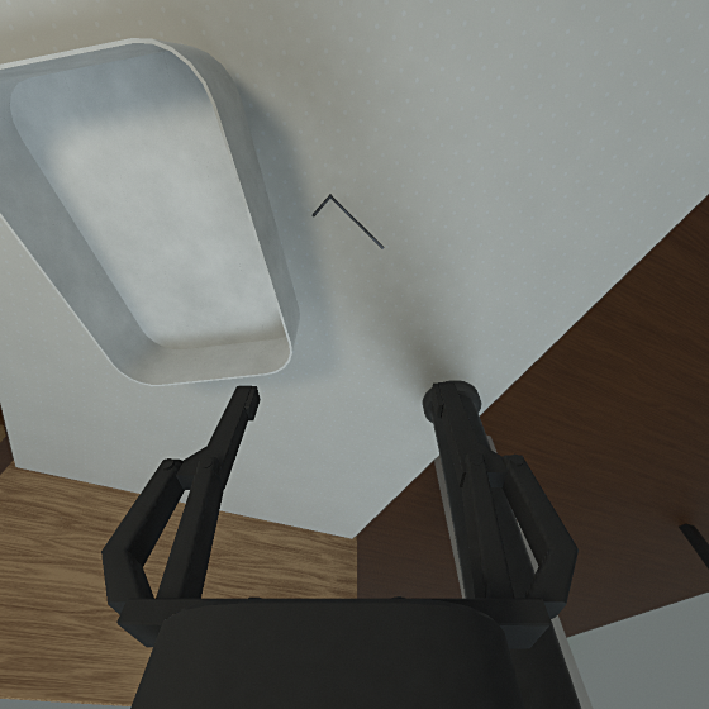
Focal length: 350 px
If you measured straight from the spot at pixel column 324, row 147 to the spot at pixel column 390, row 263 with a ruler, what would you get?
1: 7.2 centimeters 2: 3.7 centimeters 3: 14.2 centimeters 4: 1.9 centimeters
3
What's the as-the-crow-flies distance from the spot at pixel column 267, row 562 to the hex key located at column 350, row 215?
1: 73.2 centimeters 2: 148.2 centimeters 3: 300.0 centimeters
1
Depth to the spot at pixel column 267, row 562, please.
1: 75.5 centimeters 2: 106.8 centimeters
1
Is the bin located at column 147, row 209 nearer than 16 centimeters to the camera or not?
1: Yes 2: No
2
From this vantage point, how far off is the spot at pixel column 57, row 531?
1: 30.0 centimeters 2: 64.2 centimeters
2
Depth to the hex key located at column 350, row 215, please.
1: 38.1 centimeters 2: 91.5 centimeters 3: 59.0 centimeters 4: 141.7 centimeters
1
